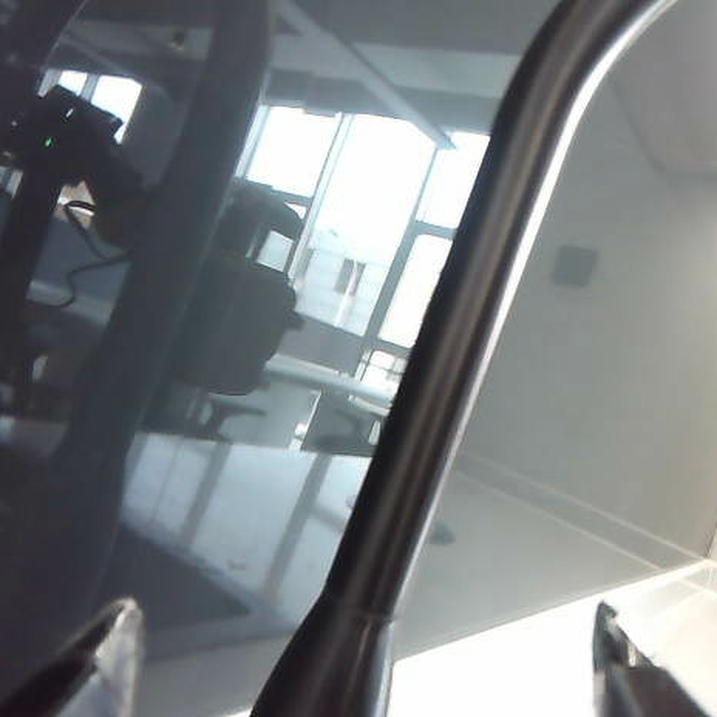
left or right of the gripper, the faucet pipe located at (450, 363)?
Going by the photo, right.
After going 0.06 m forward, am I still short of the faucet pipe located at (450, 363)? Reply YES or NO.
YES.
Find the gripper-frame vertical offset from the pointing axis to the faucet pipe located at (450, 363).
It's 0.023 m down.
